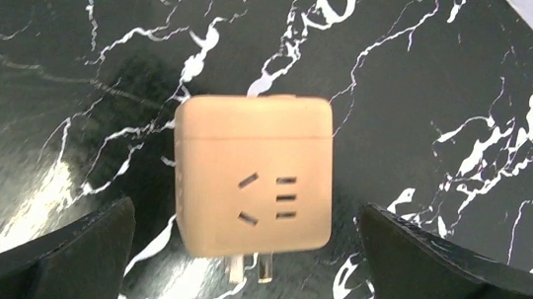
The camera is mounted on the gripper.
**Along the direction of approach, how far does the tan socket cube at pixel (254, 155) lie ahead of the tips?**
~0.007 meters

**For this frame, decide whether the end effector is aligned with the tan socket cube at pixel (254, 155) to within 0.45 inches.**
no

